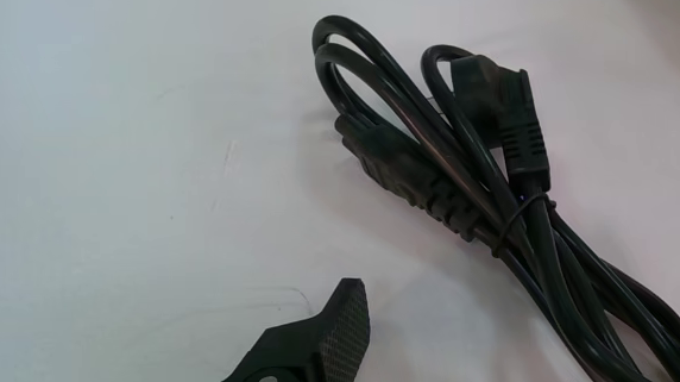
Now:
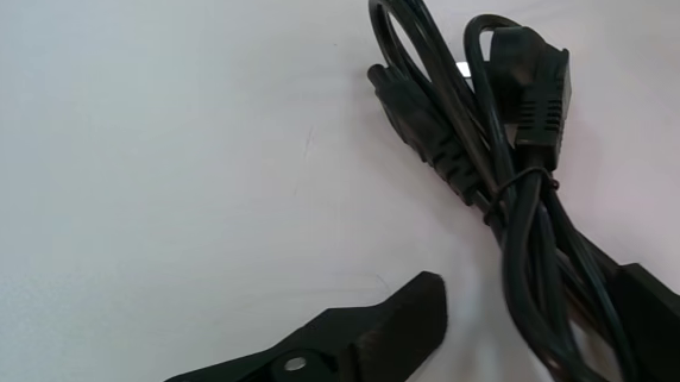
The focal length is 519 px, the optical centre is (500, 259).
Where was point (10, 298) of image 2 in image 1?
out of view
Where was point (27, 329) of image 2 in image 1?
out of view
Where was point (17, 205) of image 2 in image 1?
out of view
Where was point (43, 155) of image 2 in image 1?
out of view
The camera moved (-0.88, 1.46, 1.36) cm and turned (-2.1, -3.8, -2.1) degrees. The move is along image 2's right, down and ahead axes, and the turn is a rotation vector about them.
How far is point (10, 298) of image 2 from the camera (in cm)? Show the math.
Match in image 1: out of view, so can't triangulate
Depth by eye ≈ 16.8 cm
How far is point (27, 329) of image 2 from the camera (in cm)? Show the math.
Match in image 1: out of view, so can't triangulate
Depth by eye ≈ 16.5 cm
